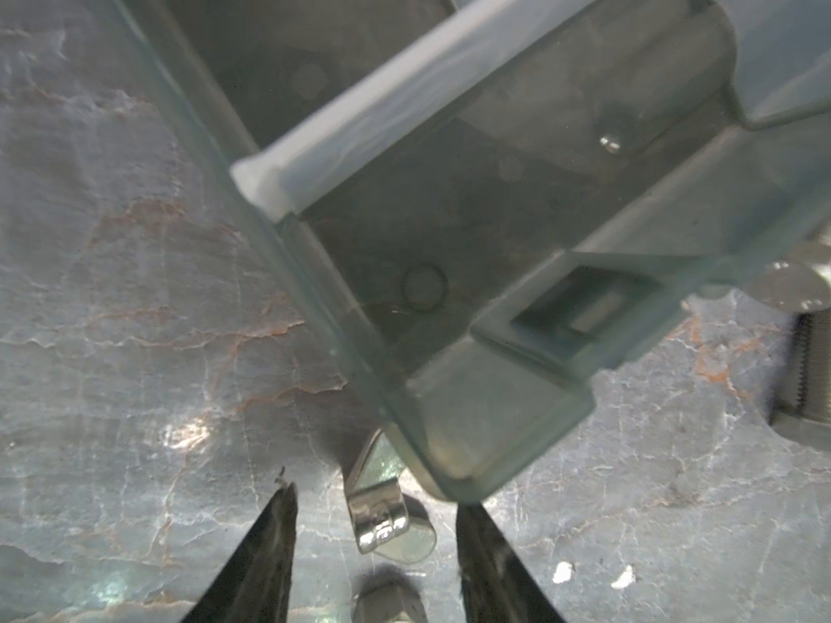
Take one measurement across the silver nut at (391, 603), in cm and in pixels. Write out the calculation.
Physical size ~ 2.3 cm
Edge pixels: (357, 603), (421, 603)
Size in pixels = 421 - 357 = 64 px
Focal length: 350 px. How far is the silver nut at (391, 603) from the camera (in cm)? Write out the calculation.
Distance = focal length * physical size / size in pixels = 350 * 2.3 / 64 = 12.6 cm
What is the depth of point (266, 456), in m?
0.110
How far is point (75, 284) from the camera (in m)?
0.095
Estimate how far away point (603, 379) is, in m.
0.127
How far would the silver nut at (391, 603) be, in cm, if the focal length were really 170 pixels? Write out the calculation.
Distance = focal length * physical size / size in pixels = 170 * 2.3 / 64 = 6.1 cm
